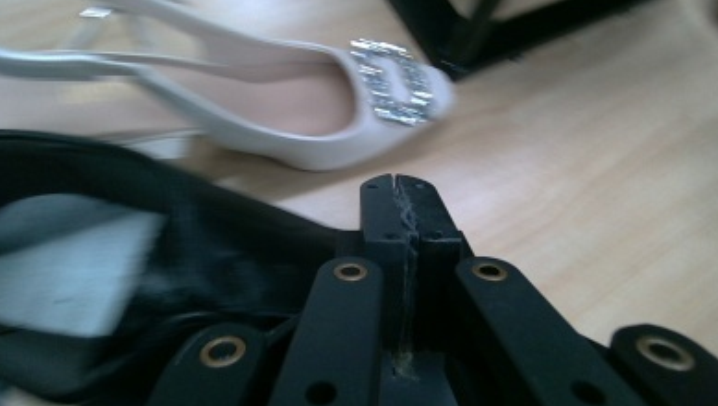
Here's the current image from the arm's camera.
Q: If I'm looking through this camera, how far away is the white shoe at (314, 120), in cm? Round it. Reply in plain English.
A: From the lens, the white shoe at (314, 120) is about 25 cm away.
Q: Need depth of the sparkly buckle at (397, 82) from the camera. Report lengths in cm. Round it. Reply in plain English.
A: From the viewpoint of this photo, the sparkly buckle at (397, 82) is 23 cm away.
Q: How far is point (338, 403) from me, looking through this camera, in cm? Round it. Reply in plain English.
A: Relative to the camera, point (338, 403) sits at a depth of 5 cm.
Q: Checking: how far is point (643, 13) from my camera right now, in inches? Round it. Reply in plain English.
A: The camera is separated from point (643, 13) by 14 in.
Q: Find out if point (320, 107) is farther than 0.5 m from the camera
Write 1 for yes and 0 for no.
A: 0
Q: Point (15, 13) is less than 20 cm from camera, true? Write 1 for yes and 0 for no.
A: 0
